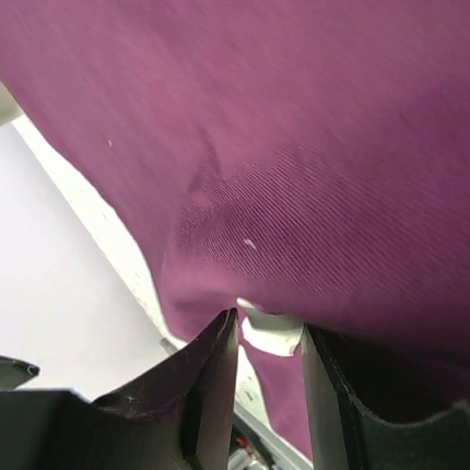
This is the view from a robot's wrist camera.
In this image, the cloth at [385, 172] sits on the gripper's right.
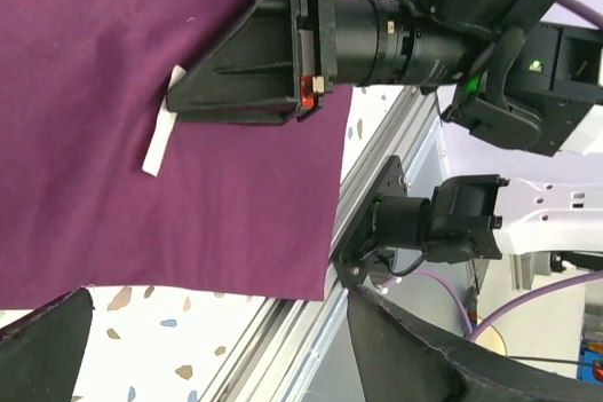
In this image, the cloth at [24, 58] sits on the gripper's left.
